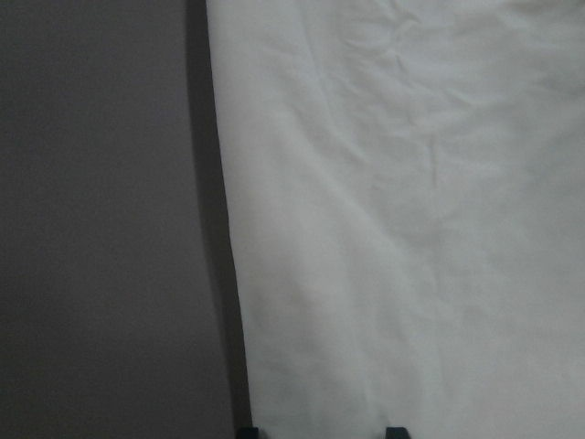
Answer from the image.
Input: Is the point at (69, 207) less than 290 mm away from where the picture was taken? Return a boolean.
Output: true
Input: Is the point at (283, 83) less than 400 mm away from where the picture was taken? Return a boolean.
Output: true
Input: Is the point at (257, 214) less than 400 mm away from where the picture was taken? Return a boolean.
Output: true
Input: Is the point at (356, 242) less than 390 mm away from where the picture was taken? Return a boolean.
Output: true
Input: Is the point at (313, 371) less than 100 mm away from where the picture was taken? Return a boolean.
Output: false
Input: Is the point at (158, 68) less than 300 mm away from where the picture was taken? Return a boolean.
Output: true
